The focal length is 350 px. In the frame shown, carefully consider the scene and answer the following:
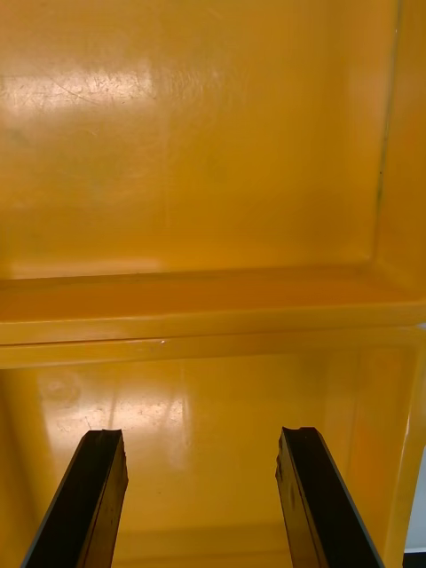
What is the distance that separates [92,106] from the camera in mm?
225

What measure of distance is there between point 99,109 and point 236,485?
13.20 inches

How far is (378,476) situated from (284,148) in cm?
26.1

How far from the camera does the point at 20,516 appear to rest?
1.018 feet

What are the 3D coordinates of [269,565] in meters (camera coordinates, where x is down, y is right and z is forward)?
(0.293, 0.065, 0.348)

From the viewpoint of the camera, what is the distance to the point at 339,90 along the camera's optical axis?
226mm

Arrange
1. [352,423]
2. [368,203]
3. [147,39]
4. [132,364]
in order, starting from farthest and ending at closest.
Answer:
[352,423], [132,364], [368,203], [147,39]

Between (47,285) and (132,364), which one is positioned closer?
(47,285)

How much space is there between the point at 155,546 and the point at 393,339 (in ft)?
1.021

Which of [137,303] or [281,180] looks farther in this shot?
[281,180]

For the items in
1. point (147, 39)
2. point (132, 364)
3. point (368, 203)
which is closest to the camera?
point (147, 39)

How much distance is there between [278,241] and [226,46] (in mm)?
132

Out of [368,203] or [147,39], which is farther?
[368,203]

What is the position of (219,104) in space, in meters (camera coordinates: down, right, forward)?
(-0.112, 0.010, 0.227)

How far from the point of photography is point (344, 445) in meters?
0.314

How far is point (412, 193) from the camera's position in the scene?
8.49 inches

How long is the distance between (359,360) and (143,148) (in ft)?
0.777

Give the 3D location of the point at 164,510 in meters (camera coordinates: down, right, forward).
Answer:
(0.225, -0.038, 0.330)

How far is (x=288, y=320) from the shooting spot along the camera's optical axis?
0.670 feet

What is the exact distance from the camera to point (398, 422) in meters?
0.241

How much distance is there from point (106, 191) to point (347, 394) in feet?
0.837

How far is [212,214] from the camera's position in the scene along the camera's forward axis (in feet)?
0.814

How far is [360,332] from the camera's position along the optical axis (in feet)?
0.684
